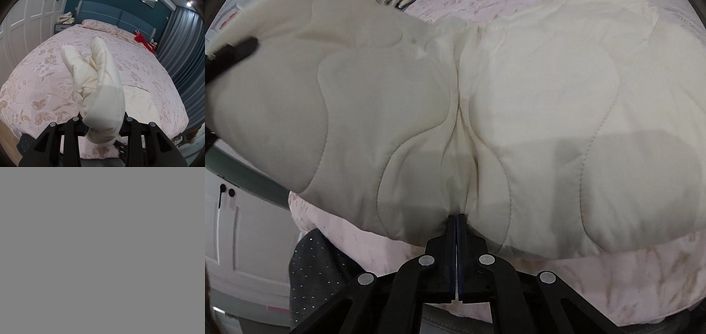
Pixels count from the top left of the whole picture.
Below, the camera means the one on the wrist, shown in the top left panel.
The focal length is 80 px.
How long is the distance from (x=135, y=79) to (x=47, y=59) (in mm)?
629

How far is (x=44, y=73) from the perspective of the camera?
34.2 centimetres

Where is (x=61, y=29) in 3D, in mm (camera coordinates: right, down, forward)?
(-927, -1234, 1300)

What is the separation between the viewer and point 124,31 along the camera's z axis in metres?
1.286

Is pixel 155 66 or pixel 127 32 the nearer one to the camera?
pixel 155 66

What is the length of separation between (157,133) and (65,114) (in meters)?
0.297

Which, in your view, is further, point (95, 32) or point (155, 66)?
point (95, 32)

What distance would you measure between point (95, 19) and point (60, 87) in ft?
5.450

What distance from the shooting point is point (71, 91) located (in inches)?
13.28

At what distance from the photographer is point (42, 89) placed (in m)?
0.284

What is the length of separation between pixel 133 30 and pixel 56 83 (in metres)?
1.894

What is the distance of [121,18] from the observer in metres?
1.301

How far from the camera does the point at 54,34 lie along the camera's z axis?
1.375m

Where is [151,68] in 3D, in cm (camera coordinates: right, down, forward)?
(60.1, -17.9, 81.7)

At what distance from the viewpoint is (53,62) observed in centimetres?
41.1

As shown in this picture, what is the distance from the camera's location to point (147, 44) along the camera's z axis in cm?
142.0

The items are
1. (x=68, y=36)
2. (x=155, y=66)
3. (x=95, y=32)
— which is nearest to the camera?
(x=68, y=36)
